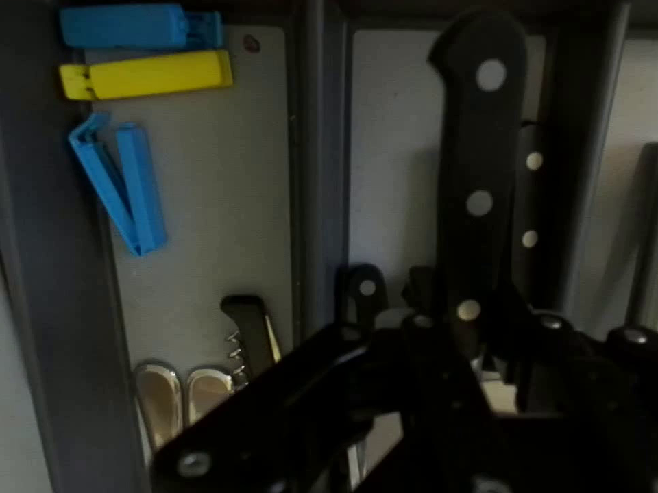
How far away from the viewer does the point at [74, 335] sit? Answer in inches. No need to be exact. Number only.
9
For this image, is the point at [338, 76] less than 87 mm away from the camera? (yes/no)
No.
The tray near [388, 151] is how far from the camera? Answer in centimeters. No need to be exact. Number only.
22
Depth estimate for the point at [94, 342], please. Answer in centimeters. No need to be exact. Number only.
24
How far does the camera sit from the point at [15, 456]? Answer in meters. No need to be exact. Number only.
0.28
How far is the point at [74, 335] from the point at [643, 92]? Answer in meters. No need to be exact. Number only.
0.27
